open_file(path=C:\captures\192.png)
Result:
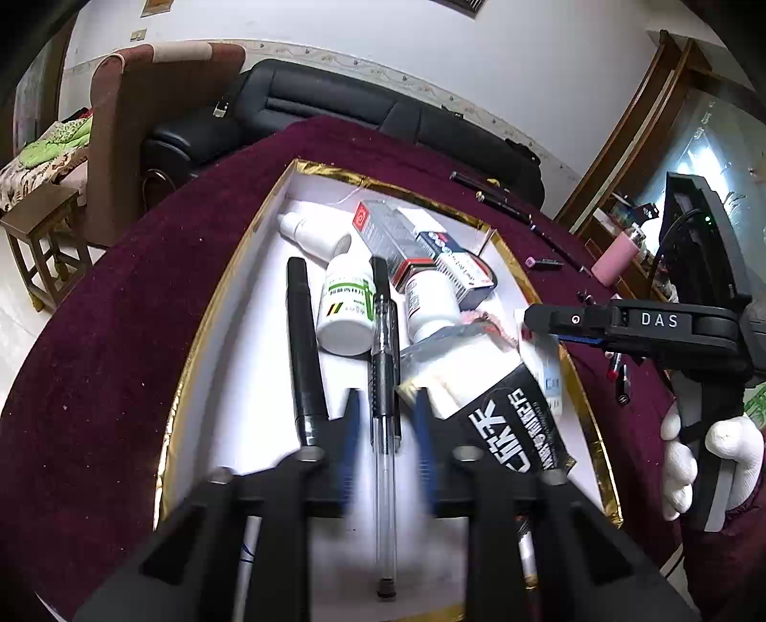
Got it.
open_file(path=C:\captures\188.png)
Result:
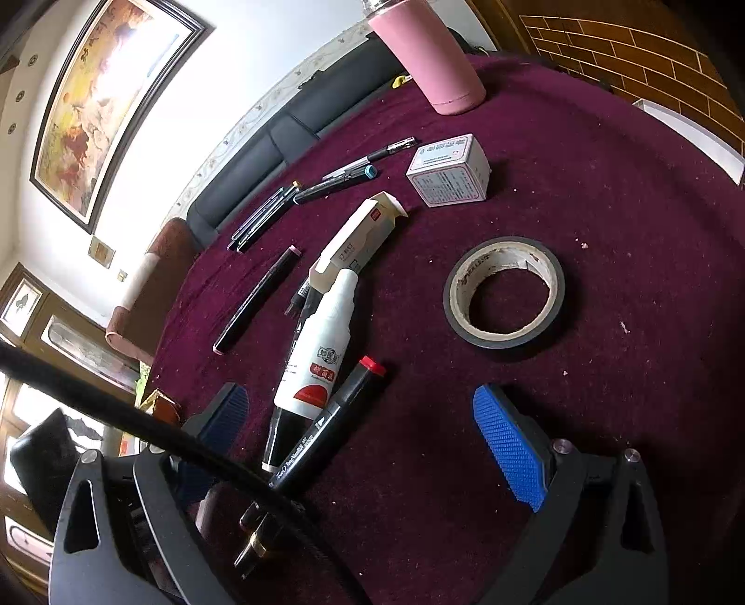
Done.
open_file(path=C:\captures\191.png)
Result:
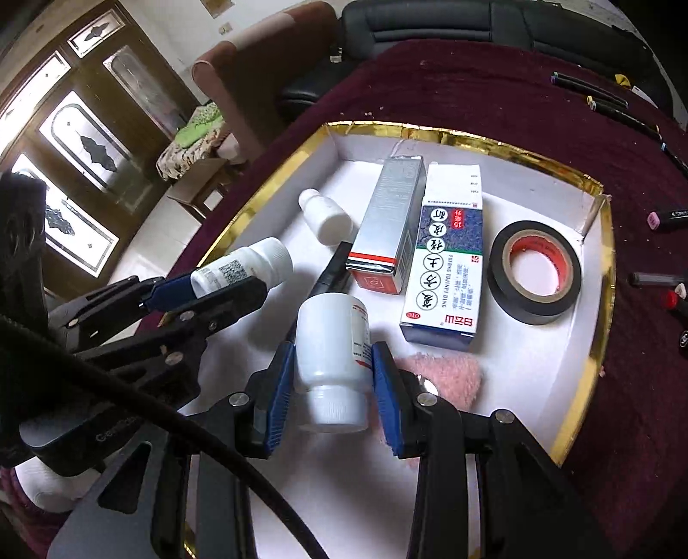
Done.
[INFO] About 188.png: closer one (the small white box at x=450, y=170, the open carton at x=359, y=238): the small white box
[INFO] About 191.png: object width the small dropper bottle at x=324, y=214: 0.024 meters
